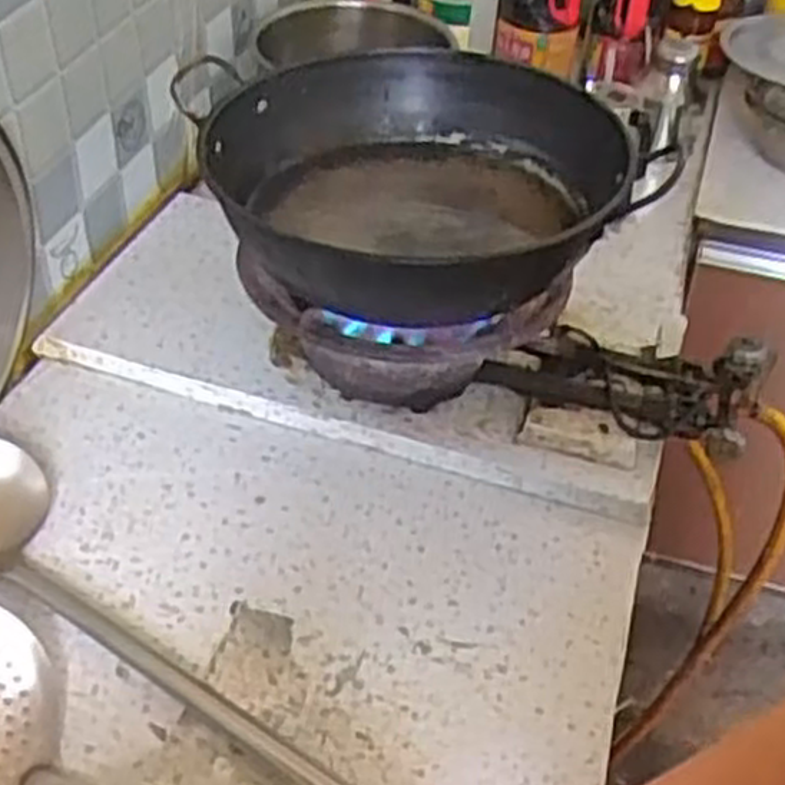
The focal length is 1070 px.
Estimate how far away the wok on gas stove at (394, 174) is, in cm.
92.9
